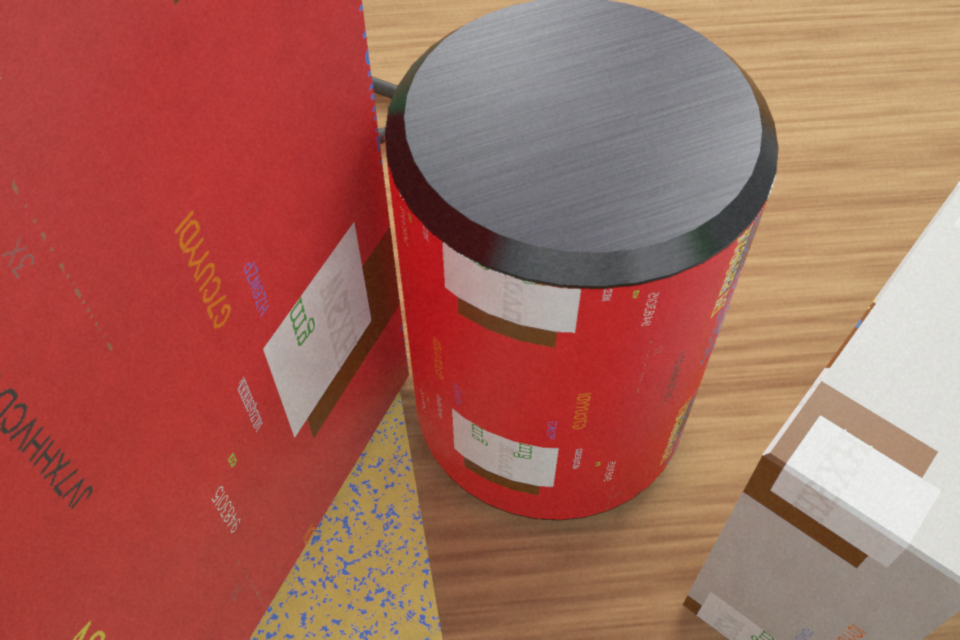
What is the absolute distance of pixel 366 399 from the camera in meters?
0.249

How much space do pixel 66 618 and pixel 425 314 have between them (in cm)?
8.5

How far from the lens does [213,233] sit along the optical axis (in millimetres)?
153

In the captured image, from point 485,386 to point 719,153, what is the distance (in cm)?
6.6

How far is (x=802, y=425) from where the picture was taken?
17.3 cm

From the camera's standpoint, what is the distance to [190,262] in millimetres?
149

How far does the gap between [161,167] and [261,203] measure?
0.098ft

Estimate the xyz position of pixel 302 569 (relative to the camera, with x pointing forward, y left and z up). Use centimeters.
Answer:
(24.5, 4.5, -6.3)

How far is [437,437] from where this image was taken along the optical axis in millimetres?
243

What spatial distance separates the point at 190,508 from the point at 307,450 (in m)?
0.046

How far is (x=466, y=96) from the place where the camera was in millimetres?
183

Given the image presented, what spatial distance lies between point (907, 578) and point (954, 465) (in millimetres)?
21

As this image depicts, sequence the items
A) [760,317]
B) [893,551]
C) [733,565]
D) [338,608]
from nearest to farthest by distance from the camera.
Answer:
1. [893,551]
2. [733,565]
3. [338,608]
4. [760,317]

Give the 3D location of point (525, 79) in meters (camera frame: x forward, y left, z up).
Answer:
(0.186, -0.009, 0.046)

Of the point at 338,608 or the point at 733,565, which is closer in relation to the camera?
the point at 733,565

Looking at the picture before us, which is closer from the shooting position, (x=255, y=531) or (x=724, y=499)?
(x=255, y=531)

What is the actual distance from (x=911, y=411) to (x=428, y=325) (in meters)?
0.093

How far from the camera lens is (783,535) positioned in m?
0.184

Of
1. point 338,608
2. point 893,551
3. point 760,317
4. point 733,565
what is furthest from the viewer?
point 760,317

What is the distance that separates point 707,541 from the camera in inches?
9.81

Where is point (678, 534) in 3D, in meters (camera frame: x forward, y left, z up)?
(0.250, -0.051, -0.055)

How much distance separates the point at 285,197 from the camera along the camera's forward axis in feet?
0.557

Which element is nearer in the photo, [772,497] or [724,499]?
[772,497]
